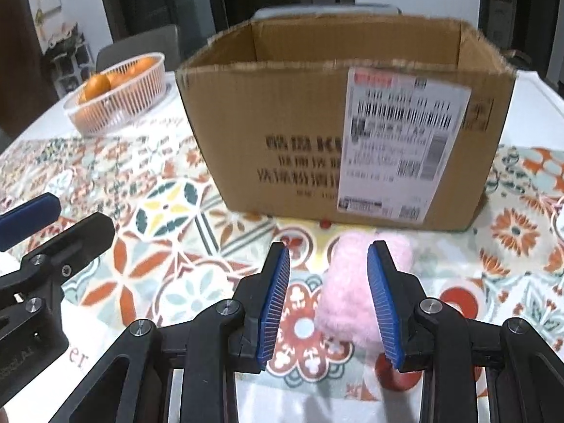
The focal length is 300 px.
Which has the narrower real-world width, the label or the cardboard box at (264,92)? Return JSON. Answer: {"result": "label"}
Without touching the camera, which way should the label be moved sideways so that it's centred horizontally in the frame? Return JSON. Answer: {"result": "left"}
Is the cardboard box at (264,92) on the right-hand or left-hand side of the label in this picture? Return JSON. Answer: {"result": "left"}
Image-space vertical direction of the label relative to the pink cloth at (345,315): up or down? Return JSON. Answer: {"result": "up"}
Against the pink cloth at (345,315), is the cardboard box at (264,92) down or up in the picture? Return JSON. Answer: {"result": "up"}
